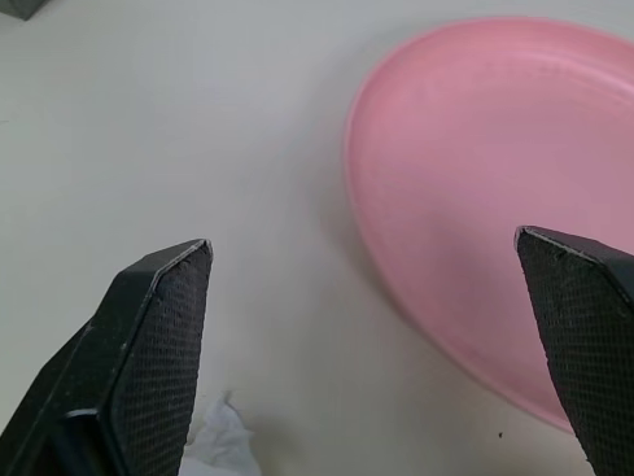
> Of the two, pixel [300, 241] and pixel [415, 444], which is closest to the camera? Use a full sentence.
Of pixel [300, 241] and pixel [415, 444], nearest the camera position is pixel [415, 444].
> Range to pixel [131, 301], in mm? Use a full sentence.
The distance between the lens and pixel [131, 301] is 71 mm.
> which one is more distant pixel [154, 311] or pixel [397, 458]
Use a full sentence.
Out of pixel [154, 311] and pixel [397, 458], the one further from the camera is pixel [397, 458].
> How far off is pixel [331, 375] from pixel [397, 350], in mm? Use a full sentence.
The vector from pixel [397, 350] to pixel [331, 375] has a length of 22 mm.
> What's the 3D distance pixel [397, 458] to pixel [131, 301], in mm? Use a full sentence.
The distance separating pixel [397, 458] and pixel [131, 301] is roughly 100 mm.
